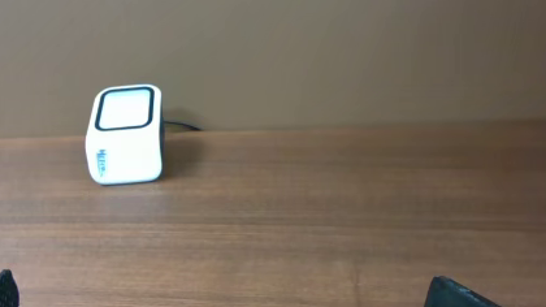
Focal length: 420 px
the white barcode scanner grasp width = 9.4 cm
